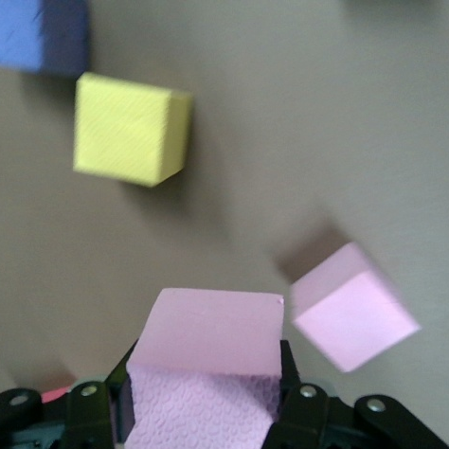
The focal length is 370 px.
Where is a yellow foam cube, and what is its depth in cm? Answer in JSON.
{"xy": [132, 125], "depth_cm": 23.5}
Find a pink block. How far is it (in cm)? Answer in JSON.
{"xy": [204, 367], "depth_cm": 12.8}
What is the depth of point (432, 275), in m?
0.299
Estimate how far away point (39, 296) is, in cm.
36.4
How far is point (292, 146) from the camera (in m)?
0.284
